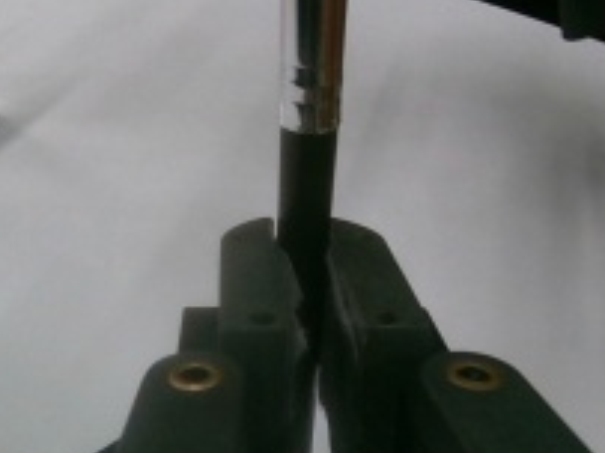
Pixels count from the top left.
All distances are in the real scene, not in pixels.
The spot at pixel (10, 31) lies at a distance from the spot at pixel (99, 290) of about nineteen centimetres.
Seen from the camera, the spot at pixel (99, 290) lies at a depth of twenty-three centimetres.
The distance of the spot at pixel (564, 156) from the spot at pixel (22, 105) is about twenty-eight centimetres.
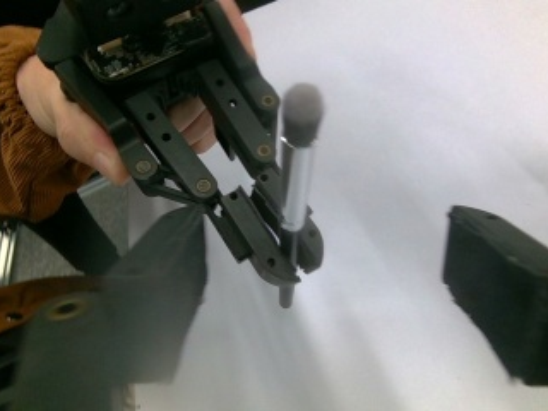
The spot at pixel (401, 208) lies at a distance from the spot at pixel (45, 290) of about thirty-eight centimetres.
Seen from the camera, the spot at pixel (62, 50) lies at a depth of fourteen centimetres.
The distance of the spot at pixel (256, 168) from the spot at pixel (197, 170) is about two centimetres.
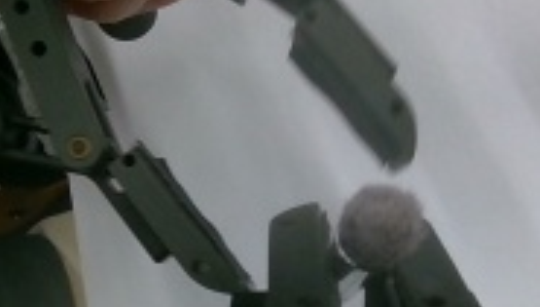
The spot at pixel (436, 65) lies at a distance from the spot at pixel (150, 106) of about thirteen centimetres.
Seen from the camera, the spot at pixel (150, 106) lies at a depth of thirty-one centimetres.
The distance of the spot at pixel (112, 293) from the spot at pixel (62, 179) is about twenty-nine centimetres.
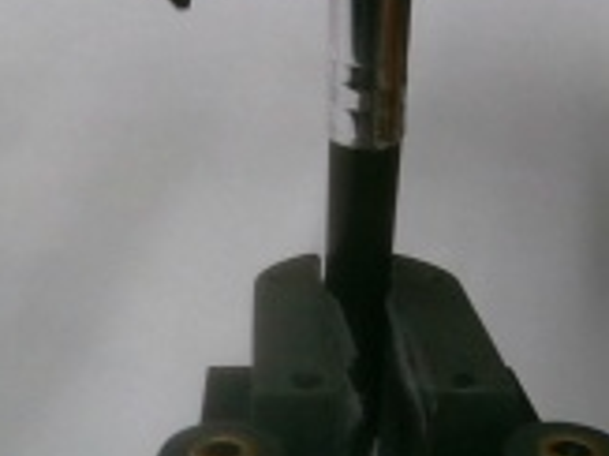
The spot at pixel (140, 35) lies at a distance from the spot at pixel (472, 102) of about fourteen centimetres.
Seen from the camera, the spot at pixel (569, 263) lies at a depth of twenty-eight centimetres.
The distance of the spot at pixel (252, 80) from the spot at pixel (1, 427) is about seventeen centimetres.
